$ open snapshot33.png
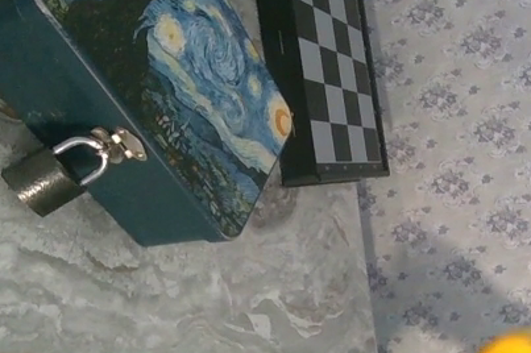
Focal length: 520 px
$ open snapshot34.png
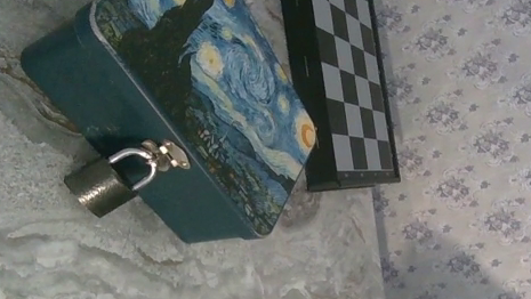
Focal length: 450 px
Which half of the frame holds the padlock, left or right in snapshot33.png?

Left.

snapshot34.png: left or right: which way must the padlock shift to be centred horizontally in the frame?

Right.

